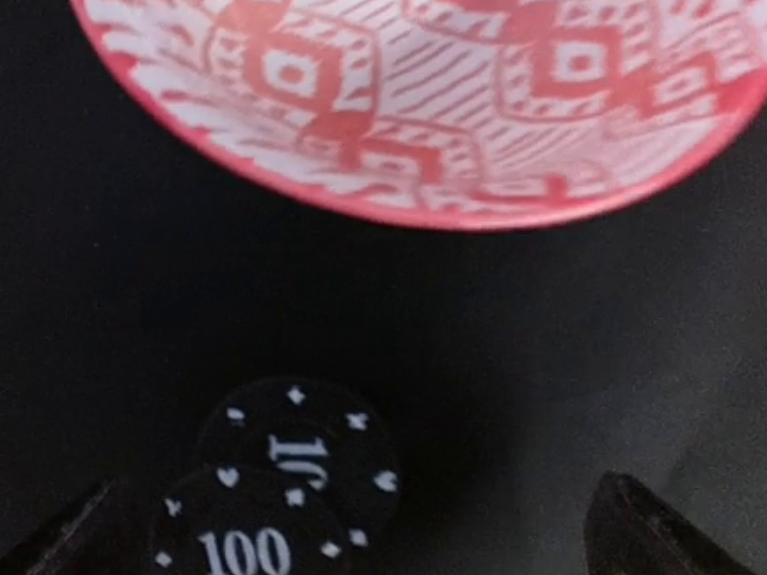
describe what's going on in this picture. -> a red and white patterned bowl sits at the top of the view on a dark surface. below it are two black poker chips with white numbers and card suit symbols. dark gripper tips poke in at the bottom corners.
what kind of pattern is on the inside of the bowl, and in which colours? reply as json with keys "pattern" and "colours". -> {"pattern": "geometric shapes with diagonal stripes", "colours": ["red", "white"]}
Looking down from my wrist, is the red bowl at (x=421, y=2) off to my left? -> no
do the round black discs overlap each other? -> yes, one of the black discs partly covers the other.
